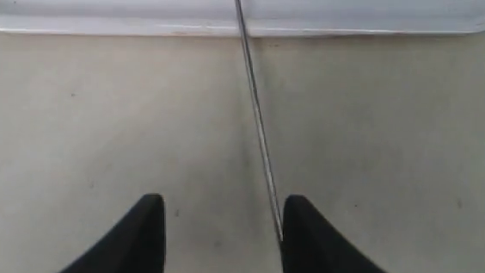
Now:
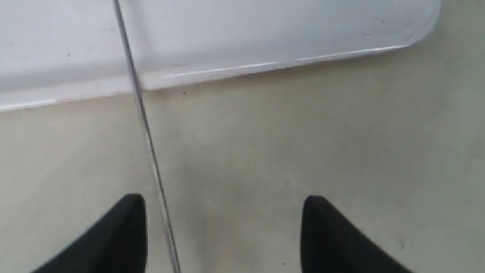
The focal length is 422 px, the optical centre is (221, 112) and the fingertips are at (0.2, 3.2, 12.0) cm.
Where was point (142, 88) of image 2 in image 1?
[247, 33]
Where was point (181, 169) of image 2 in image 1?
[272, 111]
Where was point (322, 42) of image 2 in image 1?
[400, 19]
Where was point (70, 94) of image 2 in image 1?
[183, 29]
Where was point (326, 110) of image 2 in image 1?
[400, 80]
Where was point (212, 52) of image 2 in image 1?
[305, 12]
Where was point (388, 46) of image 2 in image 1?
[462, 31]
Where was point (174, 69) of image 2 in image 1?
[272, 21]
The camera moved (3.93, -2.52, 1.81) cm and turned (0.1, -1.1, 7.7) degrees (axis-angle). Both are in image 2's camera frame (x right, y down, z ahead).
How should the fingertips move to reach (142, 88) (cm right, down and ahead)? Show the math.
Same point in image 1: (247, 33)
Lens distortion: small
With the camera's turn undone = (247, 33) rotated by (-0.1, 1.1, -7.7) degrees = (244, 30)
Shift in x = 244 - 142 = 102 px
Pixels from centre = 244 - 221 = 23 px
Depth = (focal length * move right - pixels from centre * move ahead) / shift = (422 * 3.93 - 23 * 1.81) / 102 = (1658.46 - 41.63) / 102 = 1616.83 / 102 = 15.9 cm
Right of the camera = (x - centre x) * depth / focal length = (142 - 221) * 15.9 / 422 = -3.0 cm
Down from the camera = (y - centre y) * depth / focal length = (88 - 112) * 15.9 / 422 = -0.9 cm
From the fingertips = (right, down, depth) - fingertips = (-3.0, -0.9, 15.9) - (0.2, 3.2, 12.0) = (-3.2, -4.1, 3.9) cm
Between the fingers? no
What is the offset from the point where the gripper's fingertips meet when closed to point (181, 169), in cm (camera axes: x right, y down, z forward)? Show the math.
Same point in image 1: (272, 111)
Lens distortion: small
With the camera's turn undone = (272, 111) rotated by (-0.1, 1.1, -7.7) degrees = (280, 104)
Shift in x = 280 - 181 = 99 px
Pixels from centre = 280 - 221 = 59 px
Depth = (focal length * move right - pixels from centre * move ahead) / shift = (422 * 3.93 - 59 * 1.81) / 99 = (1658.46 - 106.79) / 99 = 1551.67 / 99 = 15.7 cm
Right of the camera = (x - centre x) * depth / focal length = (181 - 221) * 15.7 / 422 = -1.5 cm
Down from the camera = (y - centre y) * depth / focal length = (169 - 112) * 15.7 / 422 = 2.1 cm
From the fingertips = (right, down, depth) - fingertips = (-1.5, 2.1, 15.7) - (0.2, 3.2, 12.0) = (-1.7, -1.1, 3.7) cm
Between the fingers? no
